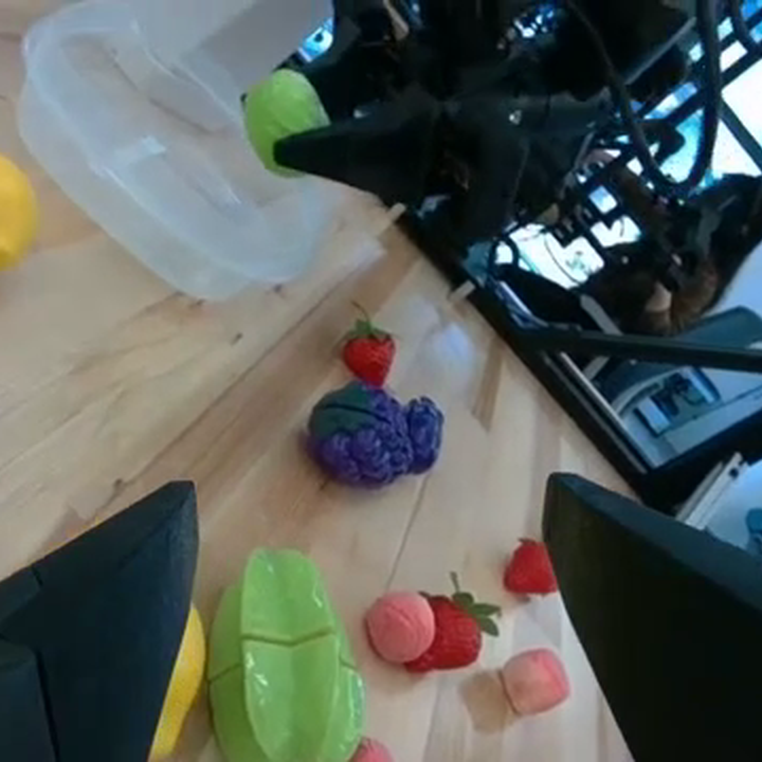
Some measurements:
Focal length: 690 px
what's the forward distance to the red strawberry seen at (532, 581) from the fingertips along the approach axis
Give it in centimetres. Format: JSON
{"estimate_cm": 26.1}
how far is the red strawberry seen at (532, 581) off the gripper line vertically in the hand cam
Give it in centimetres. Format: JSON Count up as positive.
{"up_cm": -20.1}
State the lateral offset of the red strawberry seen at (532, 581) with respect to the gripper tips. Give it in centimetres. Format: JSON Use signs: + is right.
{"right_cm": 13.0}
